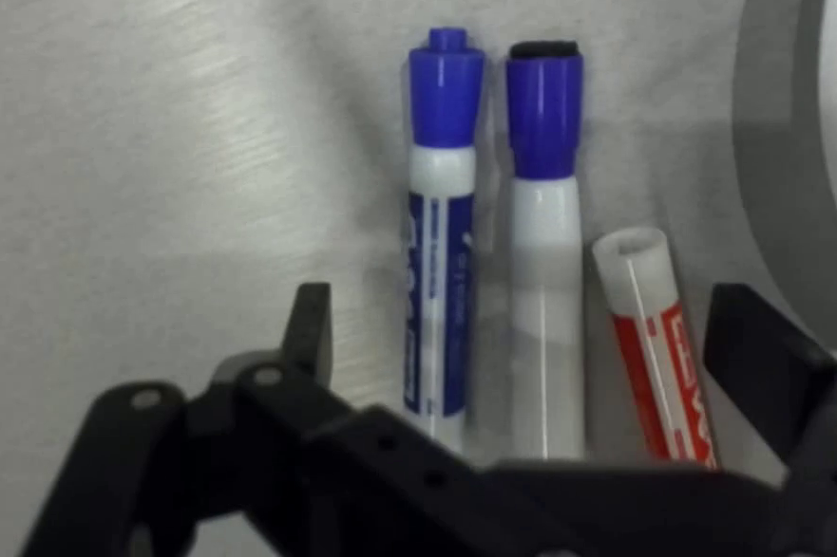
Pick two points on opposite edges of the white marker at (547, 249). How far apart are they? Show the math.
True size: about 1.9 cm
Endpoints: (510, 250), (582, 249)
Apparent size = sqrt((582 - 510)^2 + (250 - 249)^2) = 72 px
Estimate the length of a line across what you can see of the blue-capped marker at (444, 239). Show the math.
True size: about 1.6 cm
Endpoints: (408, 239), (471, 240)
Apparent size = sqrt((471 - 408)^2 + (240 - 239)^2) = 63 px
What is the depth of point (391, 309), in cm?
20.4
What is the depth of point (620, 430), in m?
0.21
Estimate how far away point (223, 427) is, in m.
0.11
